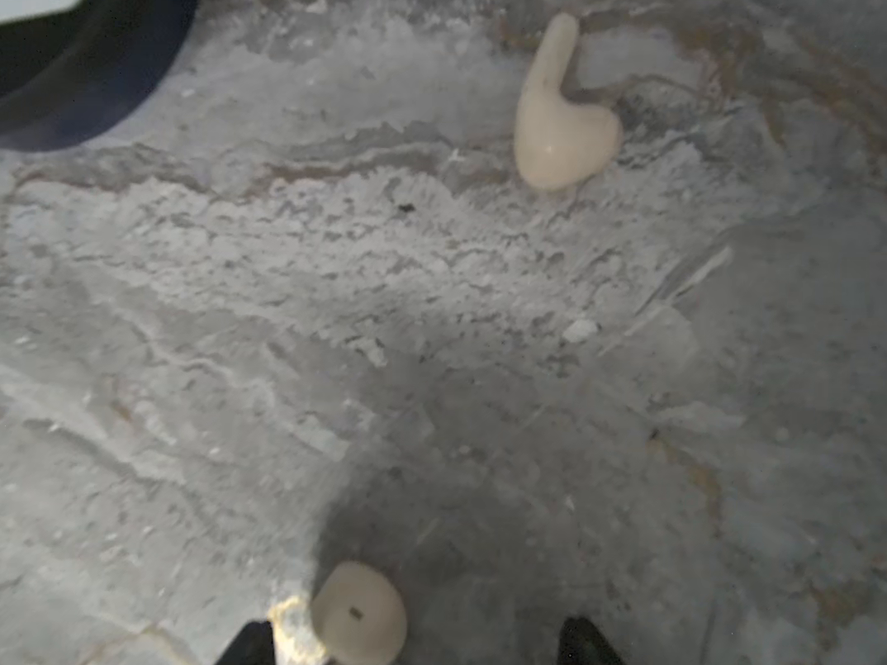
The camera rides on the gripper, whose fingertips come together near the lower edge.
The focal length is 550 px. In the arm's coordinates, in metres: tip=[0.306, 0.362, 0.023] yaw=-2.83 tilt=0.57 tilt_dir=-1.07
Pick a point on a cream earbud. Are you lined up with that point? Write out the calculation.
Cream earbud: pixel (359, 614)
Going straight down, the gripper lands at: (431, 627)
Offset right in the picture ≈ -0.013 m
Offset up in the picture ≈ 0.004 m
Picture right, in the arm's axes = (cos(yaw), sin(yaw)) = (cos(-2.83), sin(-2.83)) = (-0.952, -0.307)
Picture up, in the arm's axes = (-sin(yaw), cos(yaw)) = (0.307, -0.952)
Move = offset right × picture right + offset up × picture up = -0.013 × (-0.952, -0.307) + 0.004 × (0.307, -0.952) = (0.014, 0.000) m
Goal = tip + move = (0.306, 0.362) + (0.014, 0.000) = (0.320, 0.362) m
Distance to move = √(0.014² + 0.000²) = 0.014 m
Lined up (within 0.02 m)? 0.014 < 0.02, so yes
